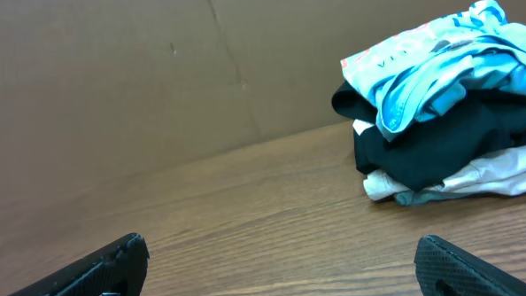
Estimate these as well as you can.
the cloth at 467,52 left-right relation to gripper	Right
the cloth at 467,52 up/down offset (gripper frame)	3 centimetres up
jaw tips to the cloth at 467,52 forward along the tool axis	24 centimetres
